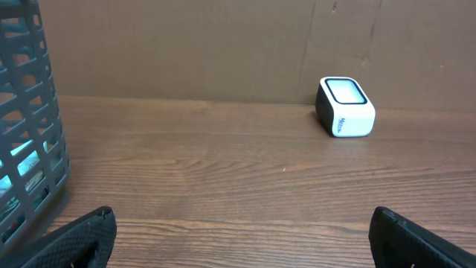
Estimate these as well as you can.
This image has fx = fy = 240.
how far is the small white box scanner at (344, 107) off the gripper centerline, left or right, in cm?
Approximately 20.7 cm to the right.
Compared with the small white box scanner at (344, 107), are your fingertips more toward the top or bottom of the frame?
The fingertips are nearer the bottom of the frame than the small white box scanner at (344, 107).
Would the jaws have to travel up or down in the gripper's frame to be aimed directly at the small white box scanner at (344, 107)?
In the tool frame, the vertical direction toward the small white box scanner at (344, 107) is down.
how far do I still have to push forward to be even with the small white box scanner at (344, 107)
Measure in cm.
The small white box scanner at (344, 107) is 37.7 cm ahead.
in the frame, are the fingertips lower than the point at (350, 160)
Yes.
